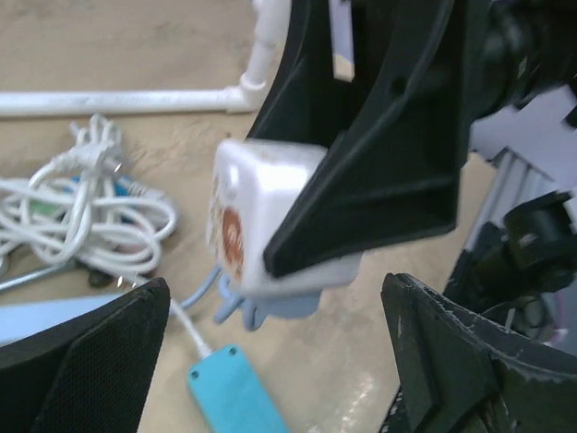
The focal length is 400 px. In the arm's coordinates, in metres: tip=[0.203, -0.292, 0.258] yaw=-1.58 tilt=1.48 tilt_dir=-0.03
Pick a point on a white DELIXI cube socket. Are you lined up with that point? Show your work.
White DELIXI cube socket: at (264, 169)
Where the gripper would land, going straight down: (274, 294)
Gap right in the image ≈ -0.013 m
Gap up in the image ≈ 0.032 m
Image right, in the arm's axes = (cos(yaw), sin(yaw)) = (cos(-1.58), sin(-1.58)) = (-0.009, -1.000)
Image up, in the arm's axes = (-sin(yaw), cos(yaw)) = (1.000, -0.009)
Move = gap right · image right + gap up · image up = -0.013 · (-0.009, -1.000) + 0.032 · (1.000, -0.009) = (0.032, 0.013) m
Goal = tip + move = (0.203, -0.292) + (0.032, 0.013) = (0.235, -0.279) m
Length of the move = √(0.032² + 0.013²) = 0.035 m
Lined up (within 0.02 m)? 0.035 ≥ 0.02, so no
